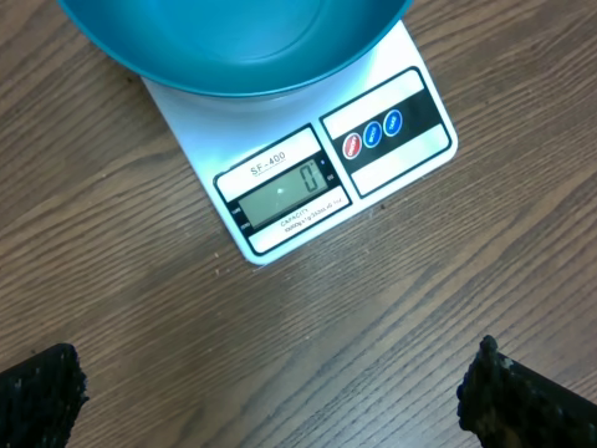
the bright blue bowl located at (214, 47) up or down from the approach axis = up
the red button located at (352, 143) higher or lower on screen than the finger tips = higher
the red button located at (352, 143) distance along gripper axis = 17.0 centimeters
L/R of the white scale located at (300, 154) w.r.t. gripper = right
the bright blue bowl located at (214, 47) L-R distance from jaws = left by 3.6 centimeters
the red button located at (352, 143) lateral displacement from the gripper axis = right by 4.3 centimeters
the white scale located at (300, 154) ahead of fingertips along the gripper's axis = 16.4 centimeters
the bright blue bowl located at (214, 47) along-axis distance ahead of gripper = 17.1 centimeters
